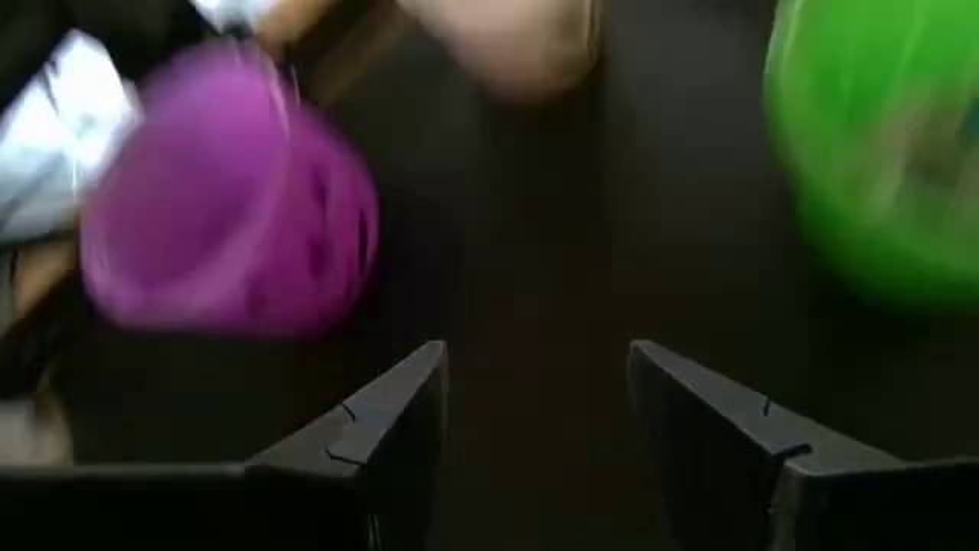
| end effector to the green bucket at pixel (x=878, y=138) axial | 16.2 cm |
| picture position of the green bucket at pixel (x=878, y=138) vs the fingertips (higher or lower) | higher |
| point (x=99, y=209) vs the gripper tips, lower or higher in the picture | higher |
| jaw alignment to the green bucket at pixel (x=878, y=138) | right: 18.1 cm, up: 3.3 cm |
